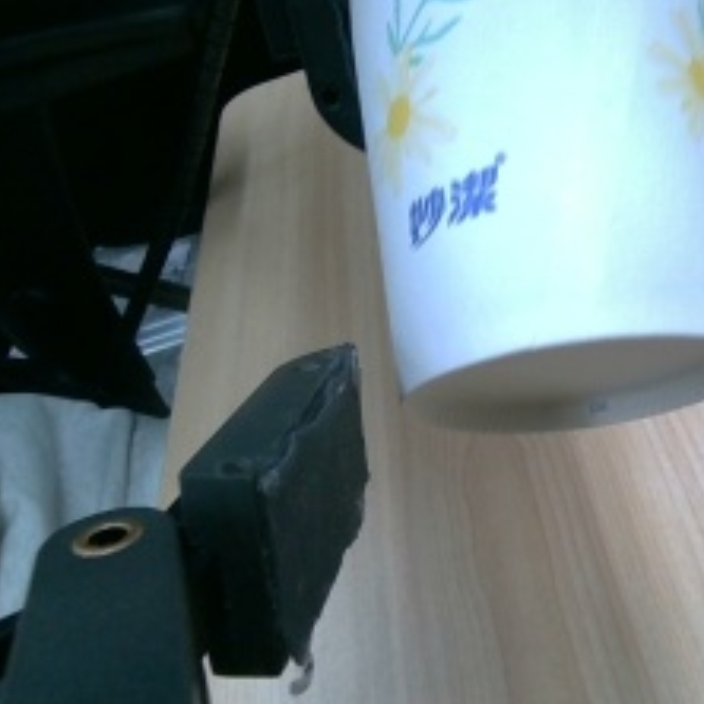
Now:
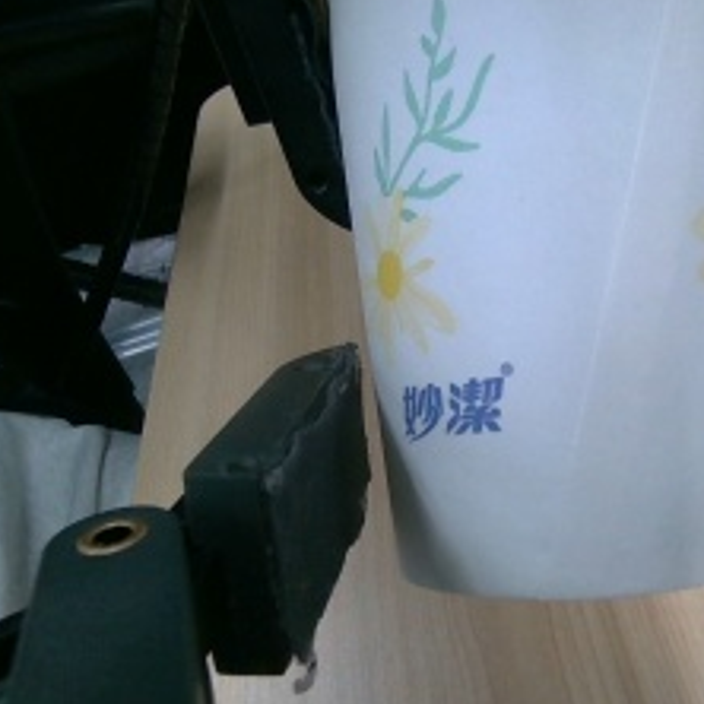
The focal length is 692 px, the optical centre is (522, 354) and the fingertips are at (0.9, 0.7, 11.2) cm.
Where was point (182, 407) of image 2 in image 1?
[210, 386]
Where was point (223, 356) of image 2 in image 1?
[248, 339]
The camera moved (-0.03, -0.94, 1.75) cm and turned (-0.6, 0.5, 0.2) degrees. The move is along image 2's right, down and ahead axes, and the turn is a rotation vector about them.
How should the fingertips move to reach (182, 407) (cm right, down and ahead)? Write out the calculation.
Same point in image 1: (210, 386)
Lens distortion: small
With the camera's turn undone = (210, 386) rotated by (0.6, -0.5, -0.2) degrees = (203, 380)
Disparity in y = 380 - 407 = -27 px
Pixels from centre = 380 - 354 = 26 px
Depth = (focal length × move down - pixels from centre × move ahead) / disparity = (692 × (-0.94) - 26 × 1.75) / (-27) = (-650.48 - 45.5) / (-27) = -695.98 / (-27) = 25.8 cm
Right of the camera = (x - centre x) × depth / focal length = (182 - 522) × 25.8 / 692 = -12.7 cm
Down from the camera = (y - centre y) × depth / focal length = (407 - 354) × 25.8 / 692 = 2.0 cm
From the fingertips = (right, down, depth) - fingertips = (-12.7, 2.0, 25.8) - (0.9, 0.7, 11.2) = (-13.6, 1.3, 14.6) cm
Is that point where the fingertips would close? no
